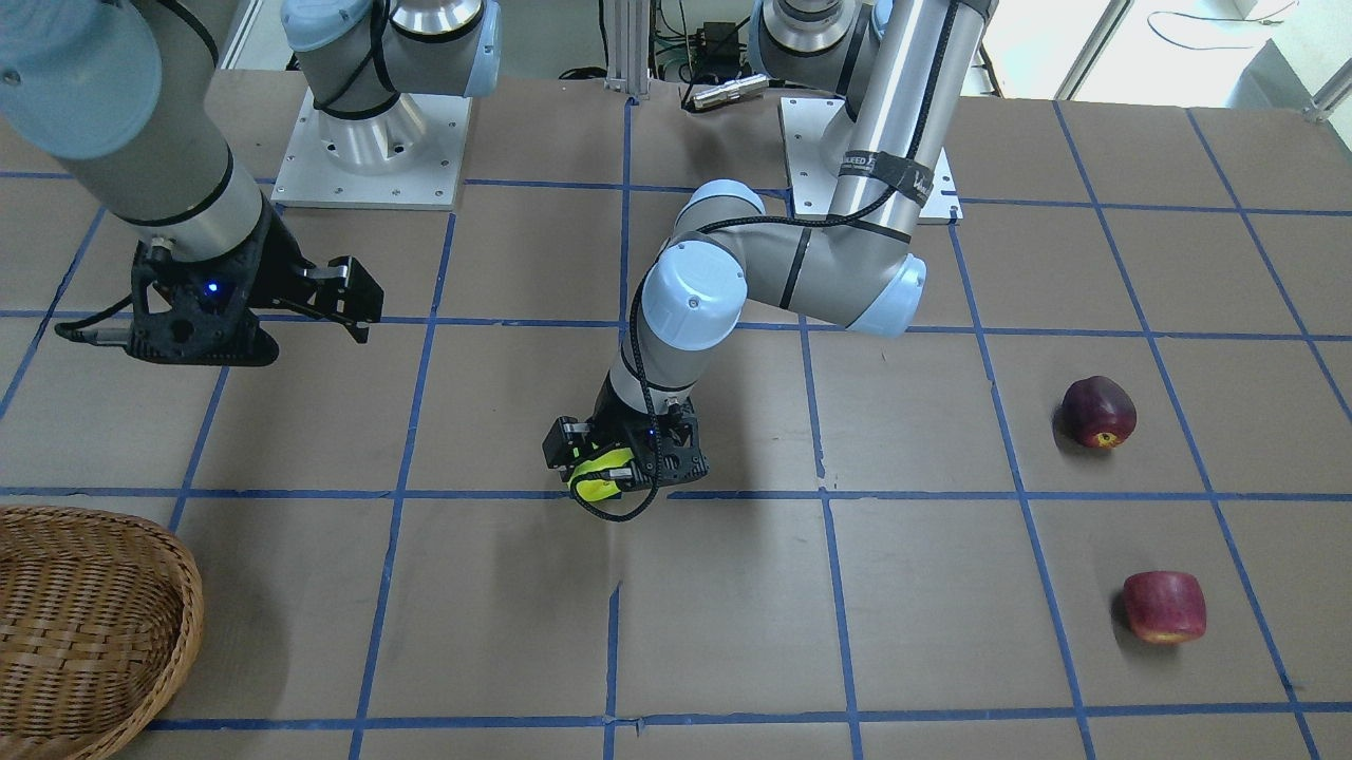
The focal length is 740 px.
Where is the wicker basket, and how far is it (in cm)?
(101, 613), 74.3 cm
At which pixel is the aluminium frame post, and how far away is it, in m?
(628, 20), 1.088 m
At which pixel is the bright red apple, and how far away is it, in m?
(1163, 607), 0.754 m
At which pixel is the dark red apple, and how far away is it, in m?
(1093, 412), 0.865 m
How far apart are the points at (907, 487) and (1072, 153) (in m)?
0.672
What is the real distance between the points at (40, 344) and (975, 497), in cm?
115.5
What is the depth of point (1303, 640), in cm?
80.7
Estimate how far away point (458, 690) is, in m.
0.741
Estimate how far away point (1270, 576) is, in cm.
83.9
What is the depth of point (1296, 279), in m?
1.064
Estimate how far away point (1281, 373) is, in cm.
98.5
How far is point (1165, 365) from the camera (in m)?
0.979
